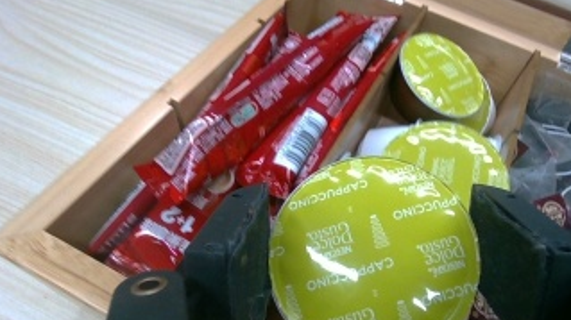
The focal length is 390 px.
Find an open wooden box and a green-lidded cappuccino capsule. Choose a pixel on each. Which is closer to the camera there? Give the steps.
Open wooden box: at (65, 235), depth: about 13.6 cm
Green-lidded cappuccino capsule: at (374, 260), depth: about 8.0 cm
Compare the depths: 8.0 < 13.6
Closer: green-lidded cappuccino capsule
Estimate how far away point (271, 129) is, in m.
0.171
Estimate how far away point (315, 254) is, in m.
0.082
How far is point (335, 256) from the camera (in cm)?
8.1
